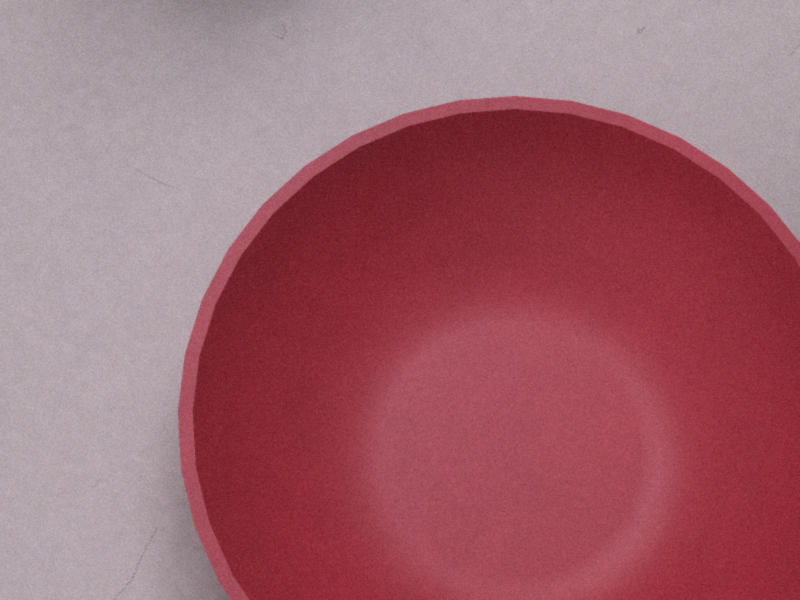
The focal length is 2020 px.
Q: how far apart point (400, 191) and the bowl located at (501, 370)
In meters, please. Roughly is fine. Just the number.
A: 0.05
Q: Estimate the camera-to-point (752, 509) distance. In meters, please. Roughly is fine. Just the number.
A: 0.43
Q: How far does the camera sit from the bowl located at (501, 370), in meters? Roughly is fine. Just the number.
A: 0.45
